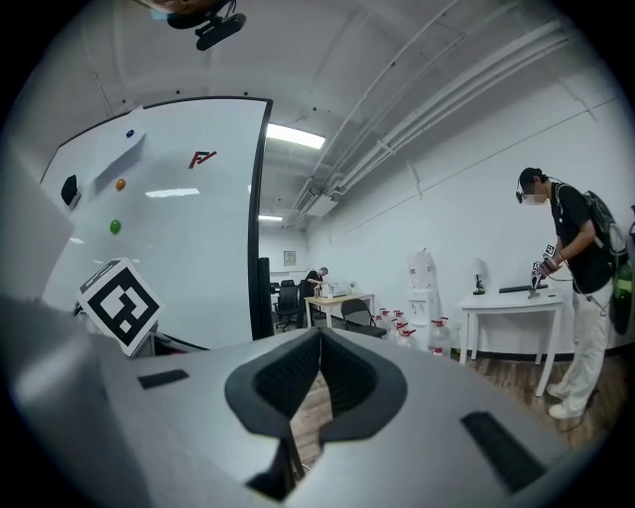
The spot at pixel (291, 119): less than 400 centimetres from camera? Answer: yes
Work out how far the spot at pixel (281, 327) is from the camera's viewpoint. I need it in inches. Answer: 135.4 inches
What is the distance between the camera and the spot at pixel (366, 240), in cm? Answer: 291.8 centimetres
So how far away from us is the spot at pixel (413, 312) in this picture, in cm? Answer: 169.3 centimetres
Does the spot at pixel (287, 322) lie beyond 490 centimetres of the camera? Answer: no
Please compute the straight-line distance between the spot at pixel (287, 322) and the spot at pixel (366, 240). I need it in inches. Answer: 106.8 inches
